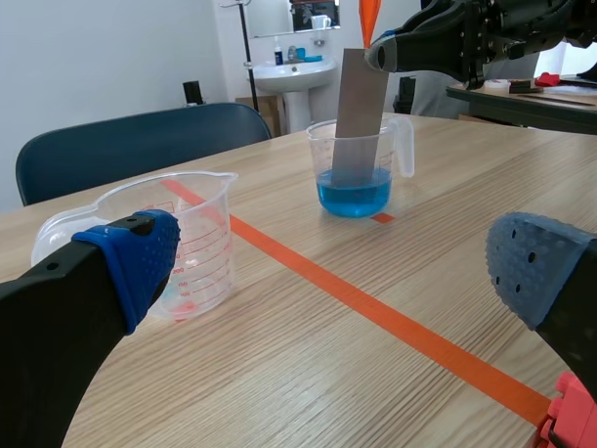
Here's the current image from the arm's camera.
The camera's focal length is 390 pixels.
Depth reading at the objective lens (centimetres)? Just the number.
not found
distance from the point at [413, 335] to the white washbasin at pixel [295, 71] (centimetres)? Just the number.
188.7
